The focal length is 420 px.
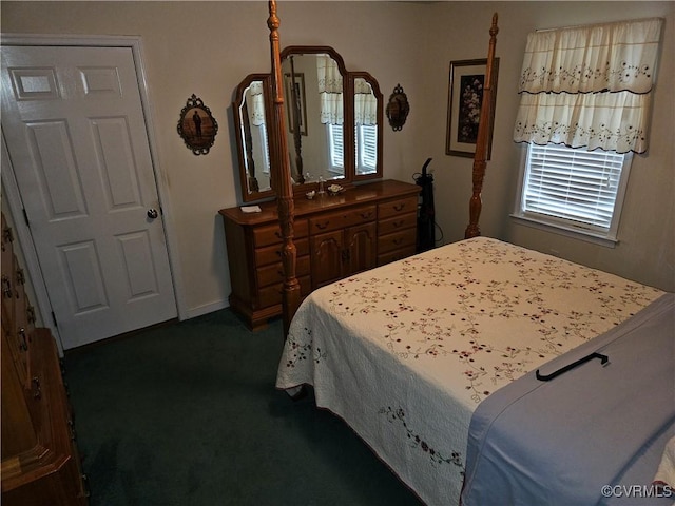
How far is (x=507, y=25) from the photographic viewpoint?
129 inches

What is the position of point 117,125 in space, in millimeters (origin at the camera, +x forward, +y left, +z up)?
(2732, 1442, 833)

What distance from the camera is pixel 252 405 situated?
241cm

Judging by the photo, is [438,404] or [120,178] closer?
[438,404]

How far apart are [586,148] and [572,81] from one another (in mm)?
465

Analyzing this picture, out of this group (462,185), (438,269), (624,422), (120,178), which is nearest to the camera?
(624,422)

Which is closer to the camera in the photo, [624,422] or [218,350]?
[624,422]

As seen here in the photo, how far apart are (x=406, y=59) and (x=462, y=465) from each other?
3.63m

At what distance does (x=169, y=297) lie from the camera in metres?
3.24

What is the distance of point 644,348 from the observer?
62.3 inches

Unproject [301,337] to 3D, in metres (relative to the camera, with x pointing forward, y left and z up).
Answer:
(2.13, 0.19, -0.43)

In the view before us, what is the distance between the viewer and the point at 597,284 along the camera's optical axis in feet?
6.99

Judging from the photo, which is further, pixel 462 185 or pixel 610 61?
pixel 462 185

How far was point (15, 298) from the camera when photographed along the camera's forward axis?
159 cm

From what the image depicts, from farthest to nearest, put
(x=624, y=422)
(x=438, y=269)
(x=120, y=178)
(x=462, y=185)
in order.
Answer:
(x=462, y=185), (x=120, y=178), (x=438, y=269), (x=624, y=422)

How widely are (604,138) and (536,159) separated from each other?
592 mm

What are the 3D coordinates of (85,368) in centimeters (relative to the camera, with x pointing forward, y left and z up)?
(277, 167, -77)

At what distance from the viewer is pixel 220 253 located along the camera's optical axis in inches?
132

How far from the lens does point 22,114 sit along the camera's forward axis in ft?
8.01

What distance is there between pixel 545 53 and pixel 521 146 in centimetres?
70

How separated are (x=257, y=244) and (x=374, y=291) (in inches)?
46.7

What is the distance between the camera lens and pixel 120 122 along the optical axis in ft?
8.98

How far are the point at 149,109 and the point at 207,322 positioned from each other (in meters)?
1.62
